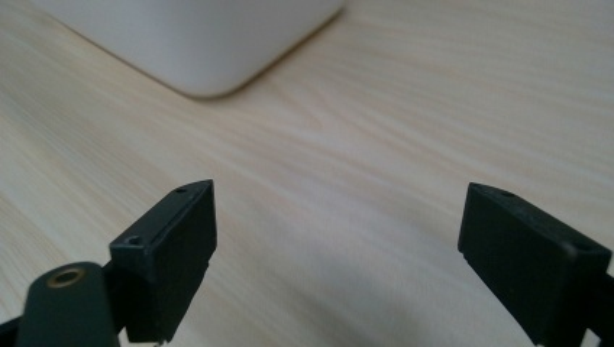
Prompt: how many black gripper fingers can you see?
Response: There are two black gripper fingers in view.

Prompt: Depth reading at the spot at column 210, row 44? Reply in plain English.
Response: Roughly 16.9 centimeters from the viewpoint.

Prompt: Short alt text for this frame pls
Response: Open gripper over a light tabletop, white object behind

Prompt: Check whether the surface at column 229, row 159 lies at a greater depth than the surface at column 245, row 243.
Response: yes

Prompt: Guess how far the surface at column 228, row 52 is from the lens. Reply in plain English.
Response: It's roughly 17.9 centimeters from the lens.

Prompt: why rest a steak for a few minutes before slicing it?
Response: Resting lets the meat hold on to more of its juices when it's cut.

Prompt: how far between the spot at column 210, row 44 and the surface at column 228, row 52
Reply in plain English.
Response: It comes to 1.2 centimeters.

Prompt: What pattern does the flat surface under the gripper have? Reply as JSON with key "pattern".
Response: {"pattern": "wood grain"}

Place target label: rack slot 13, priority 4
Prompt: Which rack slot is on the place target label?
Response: The label says rack slot 13.

